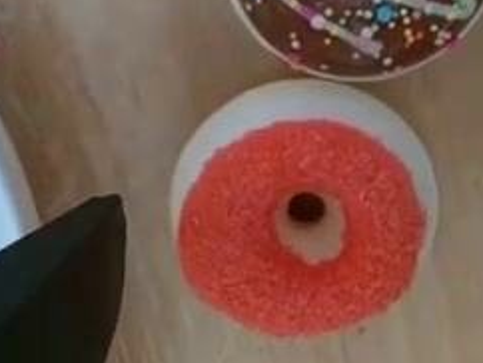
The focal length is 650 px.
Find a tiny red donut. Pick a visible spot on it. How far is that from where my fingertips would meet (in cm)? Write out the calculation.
Where the fingertips would meet: pixel (308, 207), depth ≈ 11.0 cm
Tiny red donut: pixel (290, 298), depth ≈ 11.5 cm
Forward = object depth − fingertip depth = 11.5 − 11.0 = 0.5 cm
Right of the fingertips ≈ -0.3 cm
Down from the fingertips ≈ 1.7 cm
Distance = √(forward² + right² + down²) = √(0.5² + (-0.3)² + 1.7²) = 1.8 cm
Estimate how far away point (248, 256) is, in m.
0.114
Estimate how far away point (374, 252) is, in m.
0.113
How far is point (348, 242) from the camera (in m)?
0.113
